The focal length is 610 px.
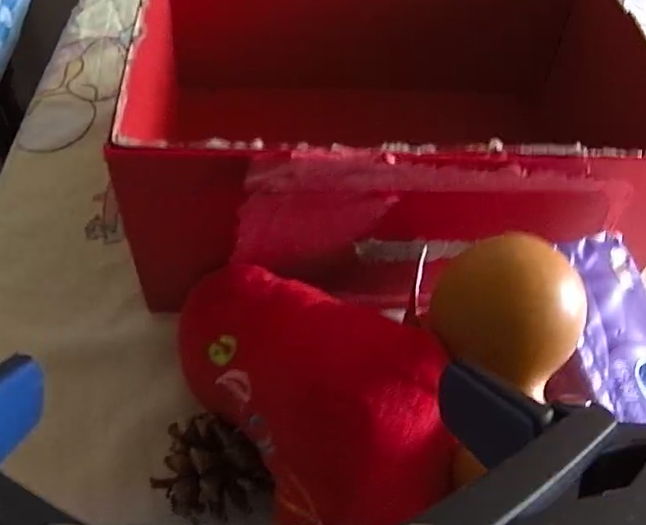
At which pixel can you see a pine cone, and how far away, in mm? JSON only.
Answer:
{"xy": [213, 469], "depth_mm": 243}

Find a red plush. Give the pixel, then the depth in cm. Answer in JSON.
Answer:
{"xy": [311, 375], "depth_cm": 20.6}

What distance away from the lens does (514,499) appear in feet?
0.238

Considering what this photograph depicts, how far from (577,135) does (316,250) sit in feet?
0.723

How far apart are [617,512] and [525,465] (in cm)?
1.7

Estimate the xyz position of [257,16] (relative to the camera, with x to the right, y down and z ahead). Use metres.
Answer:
(-0.040, -0.157, 0.369)

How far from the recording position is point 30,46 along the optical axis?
0.793 m

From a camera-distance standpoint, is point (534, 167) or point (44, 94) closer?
point (534, 167)

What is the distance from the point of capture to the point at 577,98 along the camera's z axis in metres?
0.379

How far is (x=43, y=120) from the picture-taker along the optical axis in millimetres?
396

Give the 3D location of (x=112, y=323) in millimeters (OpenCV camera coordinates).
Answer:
(-112, 34, 315)

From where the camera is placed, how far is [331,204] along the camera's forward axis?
0.819 ft

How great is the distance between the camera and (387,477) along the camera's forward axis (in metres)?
0.184

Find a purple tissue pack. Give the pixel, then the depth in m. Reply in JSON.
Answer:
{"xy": [627, 333], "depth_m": 0.226}

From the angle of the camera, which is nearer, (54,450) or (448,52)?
(54,450)

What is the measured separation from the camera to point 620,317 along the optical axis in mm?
230

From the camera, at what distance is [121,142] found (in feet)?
0.720

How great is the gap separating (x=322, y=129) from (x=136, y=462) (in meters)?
0.243

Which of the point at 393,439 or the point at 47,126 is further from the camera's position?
the point at 47,126

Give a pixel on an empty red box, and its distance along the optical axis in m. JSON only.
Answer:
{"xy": [410, 194], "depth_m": 0.248}

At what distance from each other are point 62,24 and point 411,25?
603mm
